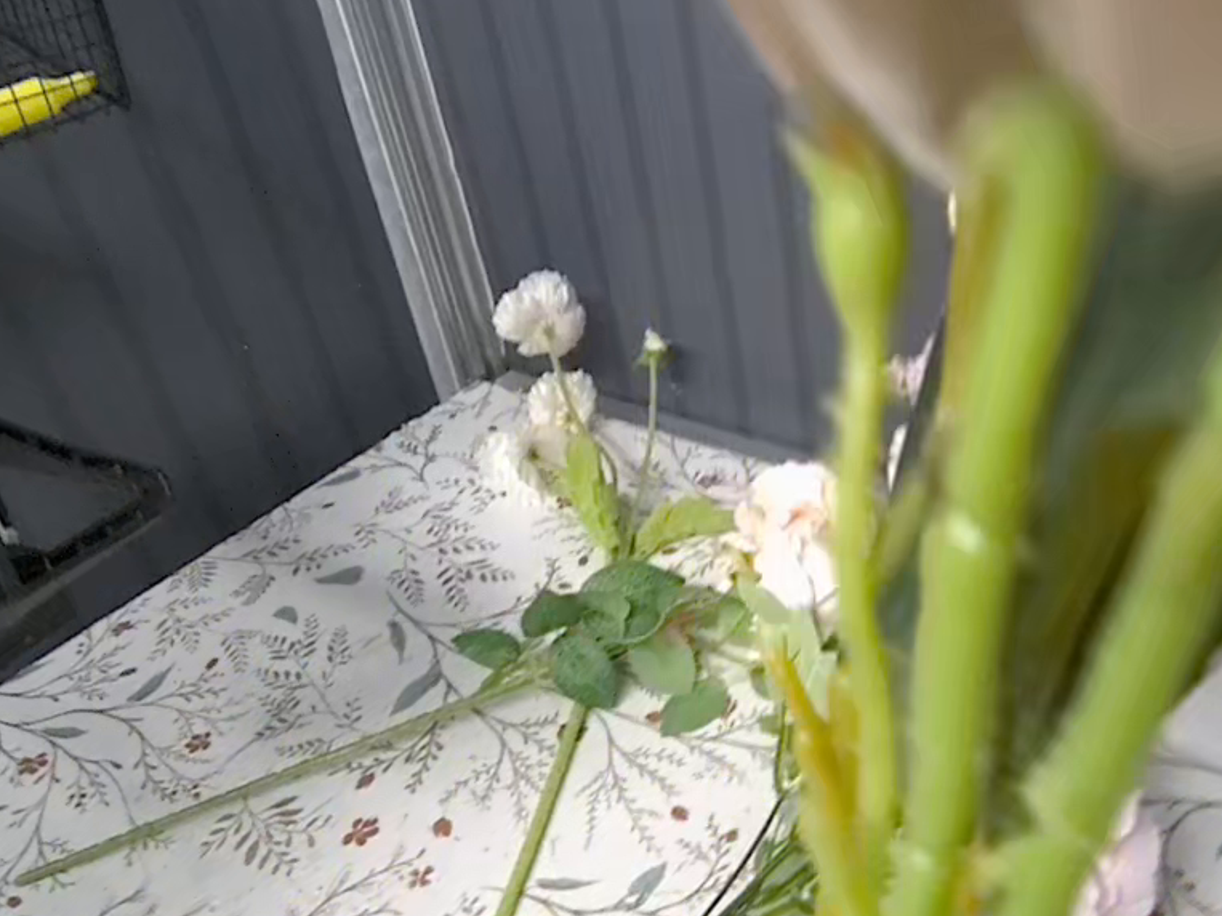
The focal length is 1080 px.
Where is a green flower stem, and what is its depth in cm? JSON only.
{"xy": [510, 679], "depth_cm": 54.4}
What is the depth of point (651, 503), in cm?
67.8
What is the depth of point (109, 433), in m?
0.68
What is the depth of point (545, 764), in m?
0.52
